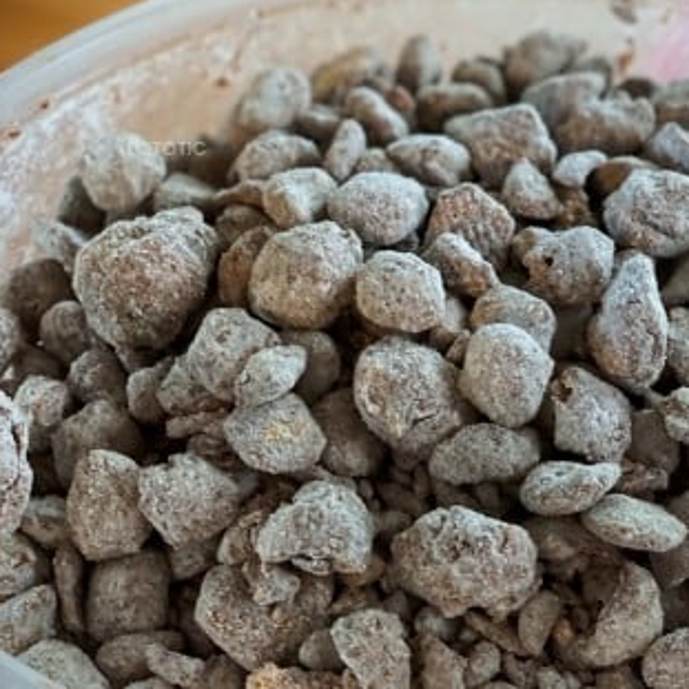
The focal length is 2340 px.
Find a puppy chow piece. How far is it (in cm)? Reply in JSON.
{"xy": [466, 561], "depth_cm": 43.6}
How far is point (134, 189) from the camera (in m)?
0.529
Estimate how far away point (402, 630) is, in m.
0.444
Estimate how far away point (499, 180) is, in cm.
52.3
